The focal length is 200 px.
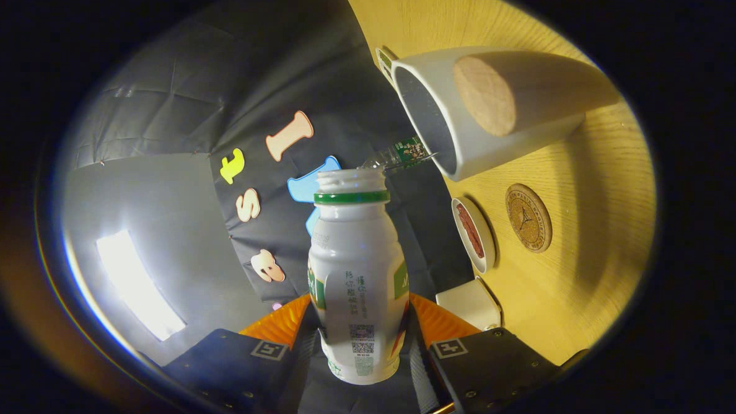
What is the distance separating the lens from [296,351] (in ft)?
0.21

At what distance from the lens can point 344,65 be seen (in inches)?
24.61

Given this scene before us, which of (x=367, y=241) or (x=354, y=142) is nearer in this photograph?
(x=367, y=241)

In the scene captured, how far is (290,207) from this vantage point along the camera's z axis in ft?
2.63

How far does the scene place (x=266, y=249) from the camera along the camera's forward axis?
86.6 centimetres

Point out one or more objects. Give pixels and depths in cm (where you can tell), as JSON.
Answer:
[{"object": "desk", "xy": [580, 274]}, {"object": "coaster", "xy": [528, 218], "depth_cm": 16.9}, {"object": "cup", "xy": [456, 116]}, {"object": "small dish", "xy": [473, 233]}, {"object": "bottle", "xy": [357, 274], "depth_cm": 8.8}]

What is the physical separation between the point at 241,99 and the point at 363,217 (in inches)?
40.45

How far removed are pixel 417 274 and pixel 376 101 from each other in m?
0.74

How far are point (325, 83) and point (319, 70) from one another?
0.270 ft

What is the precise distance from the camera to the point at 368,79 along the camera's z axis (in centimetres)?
63.6

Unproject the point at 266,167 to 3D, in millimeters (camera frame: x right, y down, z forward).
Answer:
(-447, -204, 809)

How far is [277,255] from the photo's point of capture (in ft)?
2.79

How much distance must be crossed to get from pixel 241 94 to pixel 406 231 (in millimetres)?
999

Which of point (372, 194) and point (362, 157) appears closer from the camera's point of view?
point (372, 194)

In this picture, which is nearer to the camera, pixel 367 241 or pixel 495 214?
pixel 367 241

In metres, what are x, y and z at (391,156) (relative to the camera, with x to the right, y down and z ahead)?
(0.051, -0.127, 0.430)

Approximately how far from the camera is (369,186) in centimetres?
9.3

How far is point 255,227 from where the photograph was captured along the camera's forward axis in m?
0.87
